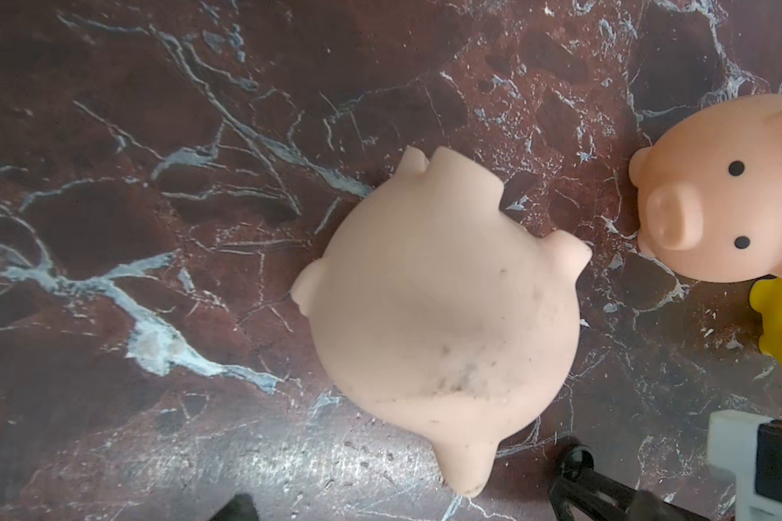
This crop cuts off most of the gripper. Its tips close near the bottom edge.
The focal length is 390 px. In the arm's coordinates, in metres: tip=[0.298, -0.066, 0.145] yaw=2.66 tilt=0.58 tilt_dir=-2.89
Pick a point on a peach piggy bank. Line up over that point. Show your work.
Peach piggy bank: at (748, 178)
Spot straight below the gripper: (380, 425)
Offset right in the picture ≈ 0.192 m
Offset up in the picture ≈ 0.094 m
Picture right, in the arm's axes = (cos(yaw), sin(yaw)) = (cos(2.66), sin(2.66)) = (-0.886, 0.463)
Picture up, in the arm's axes = (-sin(yaw), cos(yaw)) = (-0.463, -0.886)
Move = offset right × picture right + offset up × picture up = 0.192 × (-0.886, 0.463) + 0.094 × (-0.463, -0.886) = (-0.214, 0.006) m
Goal = tip + move = (0.298, -0.066) + (-0.214, 0.006) = (0.084, -0.060) m
Length of the move = √((-0.214)² + 0.006²) = 0.214 m
Already lined up (within 0.02 m)? 0.214 ≥ 0.02, so no
